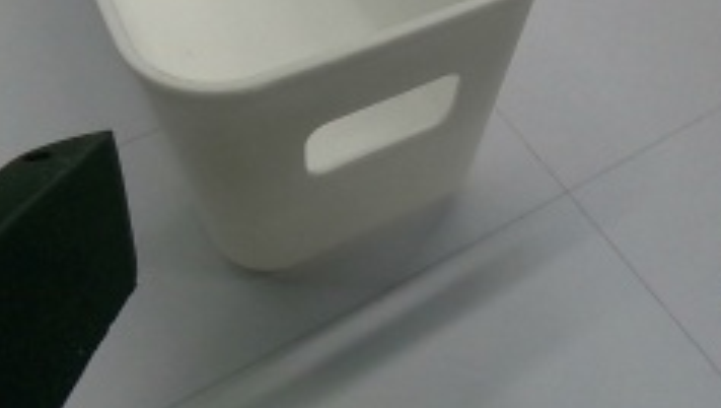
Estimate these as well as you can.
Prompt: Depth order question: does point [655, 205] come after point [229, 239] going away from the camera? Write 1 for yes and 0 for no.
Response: 1

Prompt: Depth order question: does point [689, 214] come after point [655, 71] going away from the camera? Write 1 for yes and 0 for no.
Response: 0

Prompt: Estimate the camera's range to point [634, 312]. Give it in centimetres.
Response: 20.0

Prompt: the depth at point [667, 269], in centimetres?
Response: 20.8

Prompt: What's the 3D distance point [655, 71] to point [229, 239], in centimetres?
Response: 17.6

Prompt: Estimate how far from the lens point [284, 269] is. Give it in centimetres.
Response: 20.7

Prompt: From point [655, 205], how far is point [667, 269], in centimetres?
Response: 2.4

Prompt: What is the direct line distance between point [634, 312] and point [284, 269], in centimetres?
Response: 10.9

